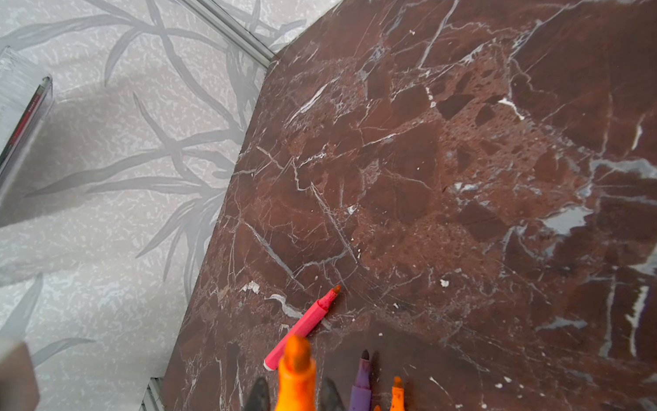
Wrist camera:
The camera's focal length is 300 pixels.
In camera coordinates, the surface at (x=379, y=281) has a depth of 27 cm.
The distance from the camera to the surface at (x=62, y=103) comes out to 47 cm.
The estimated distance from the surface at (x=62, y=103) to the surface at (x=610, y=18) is 70 cm.
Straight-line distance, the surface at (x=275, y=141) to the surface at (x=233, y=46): 32 cm.
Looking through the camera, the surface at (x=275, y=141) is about 52 cm away.
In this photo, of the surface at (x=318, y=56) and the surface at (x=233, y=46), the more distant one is the surface at (x=233, y=46).
